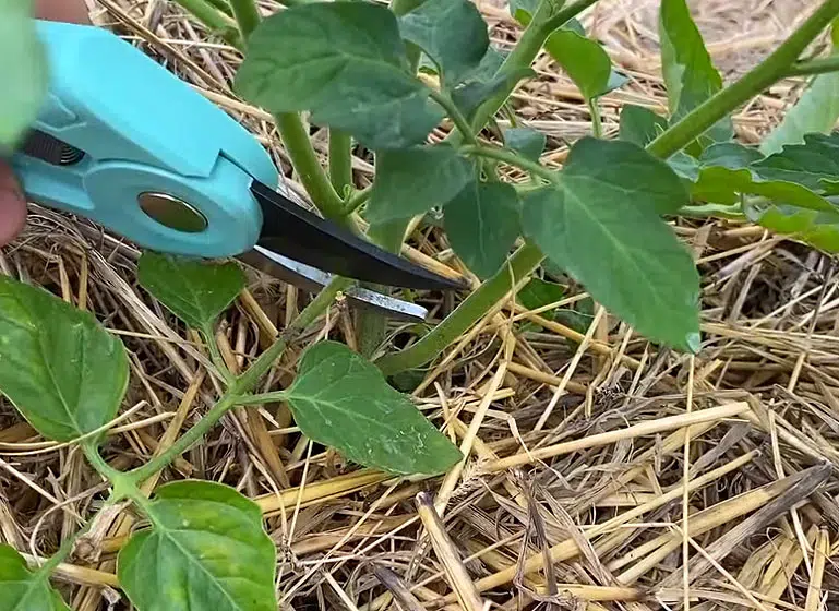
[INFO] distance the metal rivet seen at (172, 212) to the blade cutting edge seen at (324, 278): 2 inches
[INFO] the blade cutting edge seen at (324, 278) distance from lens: 15 inches
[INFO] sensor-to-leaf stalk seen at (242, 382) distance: 14 inches
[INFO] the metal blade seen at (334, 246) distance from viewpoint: 14 inches
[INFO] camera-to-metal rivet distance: 14 inches
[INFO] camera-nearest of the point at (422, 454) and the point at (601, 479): The point at (422, 454)
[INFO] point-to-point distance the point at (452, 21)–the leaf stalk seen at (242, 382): 4 inches
